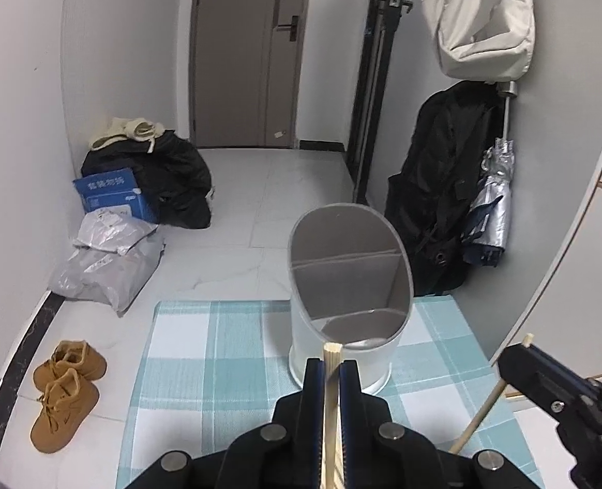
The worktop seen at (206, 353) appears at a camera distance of 35.2 cm.
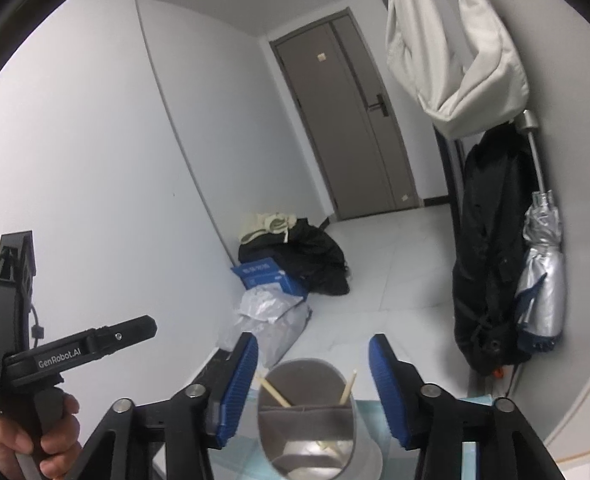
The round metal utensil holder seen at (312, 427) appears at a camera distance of 21.9 cm.
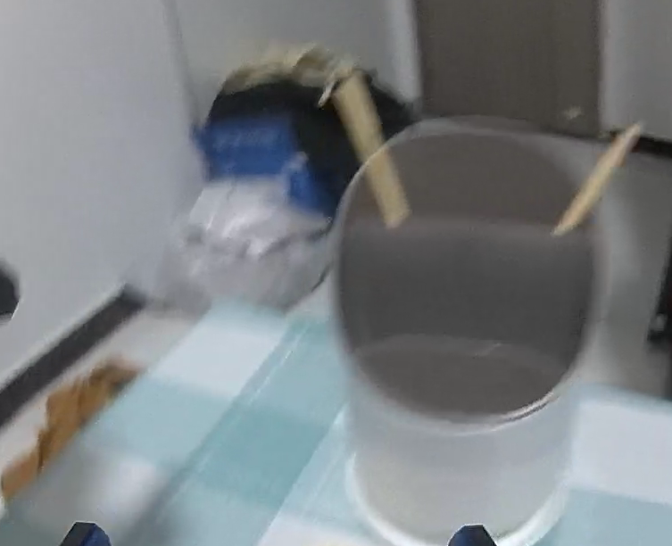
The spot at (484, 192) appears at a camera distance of 24.0 cm.
